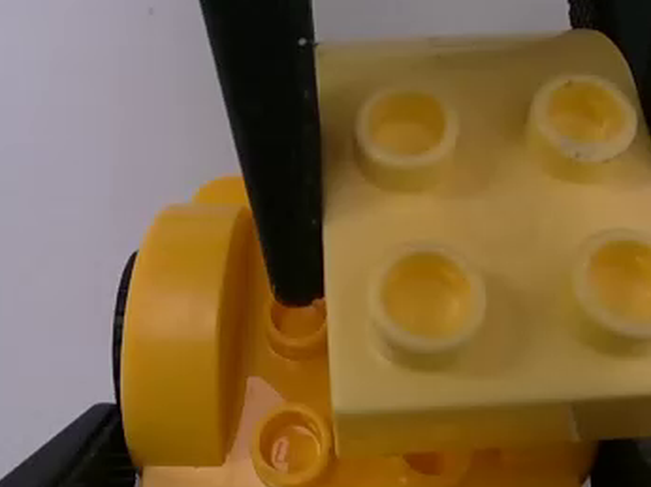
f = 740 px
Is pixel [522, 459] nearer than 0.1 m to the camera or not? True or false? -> true
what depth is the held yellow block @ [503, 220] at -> 0.065 m
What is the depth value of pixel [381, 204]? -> 0.067 m
